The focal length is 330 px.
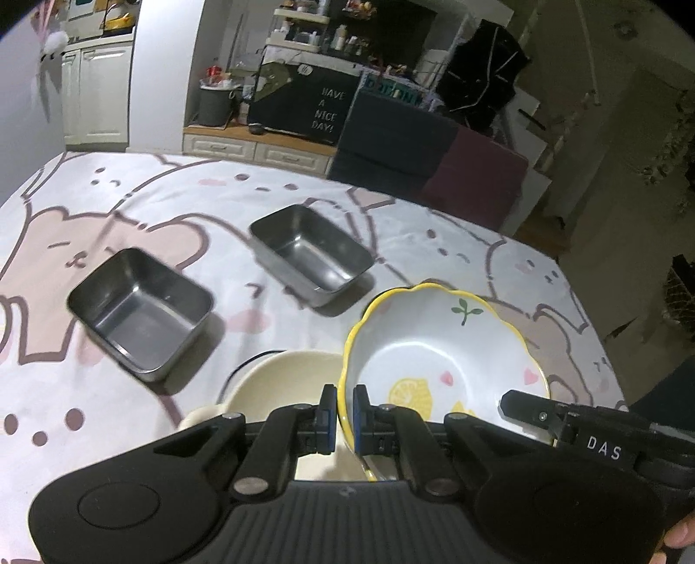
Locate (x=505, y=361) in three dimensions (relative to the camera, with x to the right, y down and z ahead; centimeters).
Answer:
(11.3, 3.2, 21.2)

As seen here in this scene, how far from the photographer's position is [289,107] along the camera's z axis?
168.6cm

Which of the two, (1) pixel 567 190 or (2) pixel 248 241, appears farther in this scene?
(1) pixel 567 190

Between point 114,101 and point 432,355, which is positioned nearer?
point 432,355

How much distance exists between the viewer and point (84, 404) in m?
0.212

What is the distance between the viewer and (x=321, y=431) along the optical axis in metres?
0.102

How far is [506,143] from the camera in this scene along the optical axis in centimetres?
176.5

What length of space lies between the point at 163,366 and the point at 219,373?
60 millimetres

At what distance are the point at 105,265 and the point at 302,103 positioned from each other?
1890 millimetres

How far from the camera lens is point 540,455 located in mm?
67

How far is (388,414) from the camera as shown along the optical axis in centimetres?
11.0

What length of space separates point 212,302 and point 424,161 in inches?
42.16

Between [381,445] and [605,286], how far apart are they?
288.2cm

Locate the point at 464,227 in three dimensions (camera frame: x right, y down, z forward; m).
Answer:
(0.242, -0.182, 0.621)

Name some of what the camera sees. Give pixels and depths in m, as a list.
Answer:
- scalloped ceramic bowl (439, 360): 0.217 m
- cream-coloured dish (287, 391): 0.249 m
- bear-print tablecloth (130, 204): 0.381 m

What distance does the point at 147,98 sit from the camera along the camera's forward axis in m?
1.389

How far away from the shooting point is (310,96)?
1636 millimetres

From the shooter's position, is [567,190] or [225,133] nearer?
[225,133]
